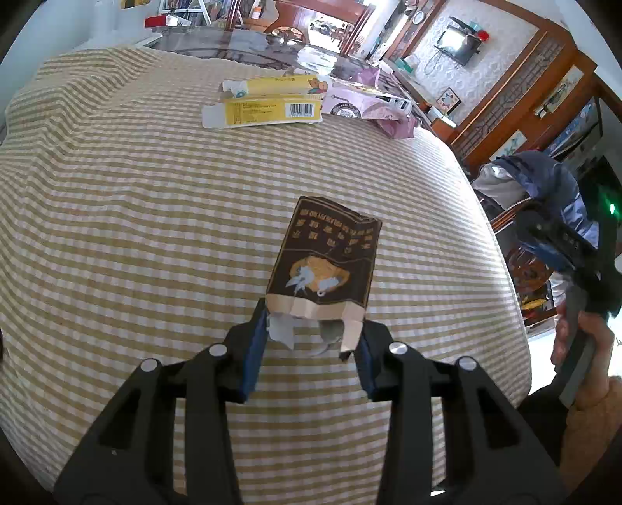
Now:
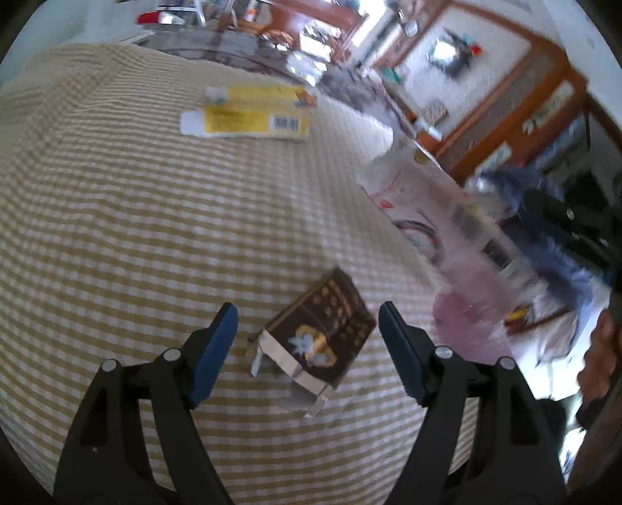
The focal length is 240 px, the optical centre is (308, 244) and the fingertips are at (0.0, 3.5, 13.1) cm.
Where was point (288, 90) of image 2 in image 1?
[301, 78]
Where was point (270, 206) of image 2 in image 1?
[293, 190]
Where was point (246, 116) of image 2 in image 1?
[264, 106]
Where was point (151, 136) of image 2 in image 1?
[174, 131]
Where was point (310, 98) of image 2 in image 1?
[321, 85]
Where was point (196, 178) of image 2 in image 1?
[221, 168]
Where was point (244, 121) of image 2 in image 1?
[263, 110]
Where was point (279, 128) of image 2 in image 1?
[295, 115]
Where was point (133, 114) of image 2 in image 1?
[153, 111]
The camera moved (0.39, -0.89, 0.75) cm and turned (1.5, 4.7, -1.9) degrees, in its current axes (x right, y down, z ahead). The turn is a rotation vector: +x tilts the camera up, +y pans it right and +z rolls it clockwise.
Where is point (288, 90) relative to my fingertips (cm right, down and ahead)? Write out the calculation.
Match in image 1: (301, 78)
Lens distortion: too large to triangulate
Estimated depth ≈ 19.4 cm
Right of the camera ≈ -1.9 cm
Down from the camera ≈ -14.7 cm
Offset = (right, down, depth) − fingertips = (-1.9, -14.7, 19.4) − (0.0, 3.5, 13.1) = (-1.9, -18.2, 6.3) cm
Between the fingers? no
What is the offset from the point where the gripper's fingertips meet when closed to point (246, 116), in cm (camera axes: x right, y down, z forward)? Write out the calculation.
Match in image 1: (264, 106)
Lens distortion: too large to triangulate
Estimated depth ≈ 20.1 cm
Right of the camera ≈ -6.0 cm
Down from the camera ≈ -12.2 cm
Offset = (right, down, depth) − fingertips = (-6.0, -12.2, 20.1) − (0.0, 3.5, 13.1) = (-6.0, -15.7, 7.0) cm
Between the fingers? no
